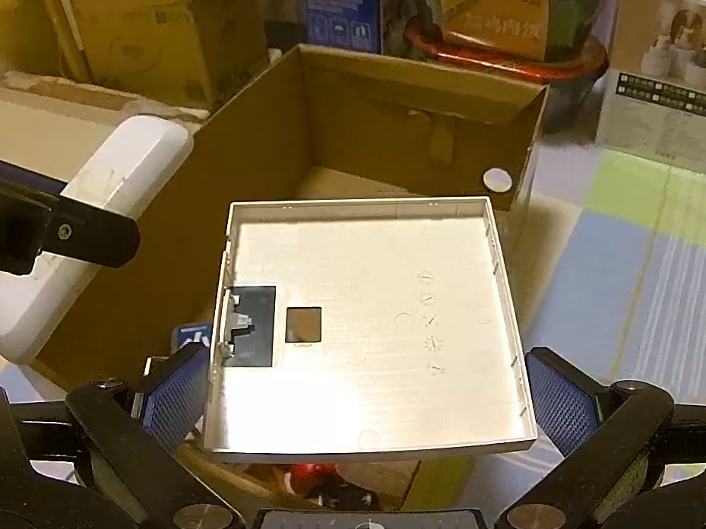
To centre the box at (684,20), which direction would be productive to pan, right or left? right
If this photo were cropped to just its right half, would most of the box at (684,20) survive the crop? yes
